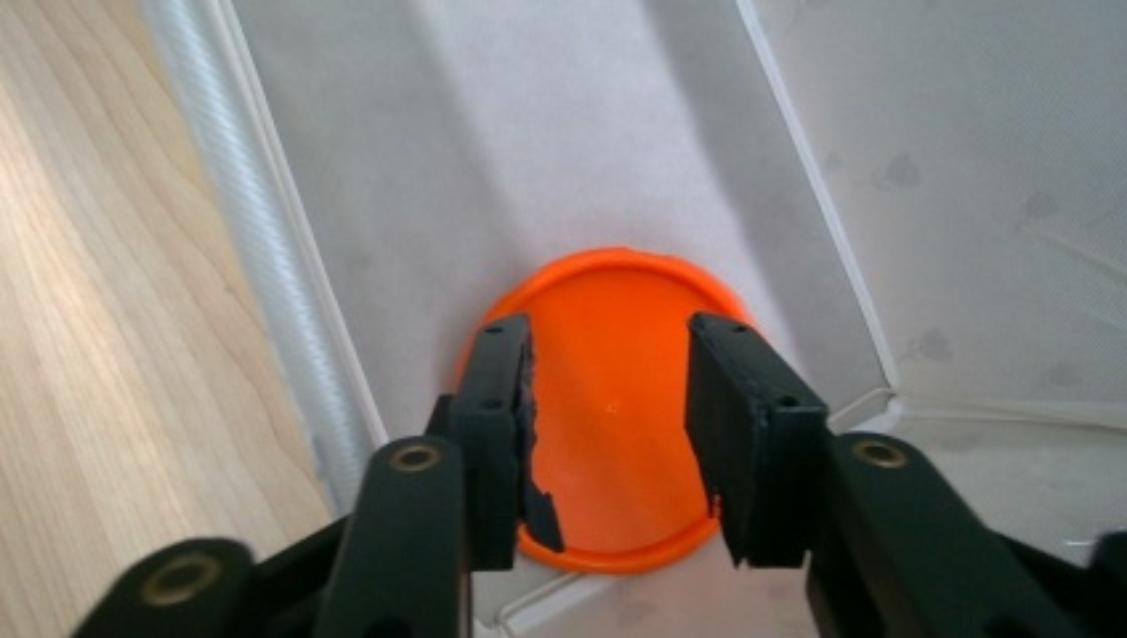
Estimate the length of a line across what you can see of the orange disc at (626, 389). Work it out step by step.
True span ≈ 15.0 cm
Opposite edges: (603, 248), (656, 568)
Span in pixels = √((656 - 603)² + (568 - 248)²) = 324 px
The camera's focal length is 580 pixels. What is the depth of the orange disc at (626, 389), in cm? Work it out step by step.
Distance = focal length × true span / span in pixels = 580 × 15.0 / 324 = 26.9 cm
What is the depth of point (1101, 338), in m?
0.233
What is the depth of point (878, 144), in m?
0.295
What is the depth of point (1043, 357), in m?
0.255
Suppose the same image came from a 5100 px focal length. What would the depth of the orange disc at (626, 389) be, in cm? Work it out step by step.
Distance = focal length × true span / span in pixels = 5100 × 15.0 / 324 = 236.1 cm
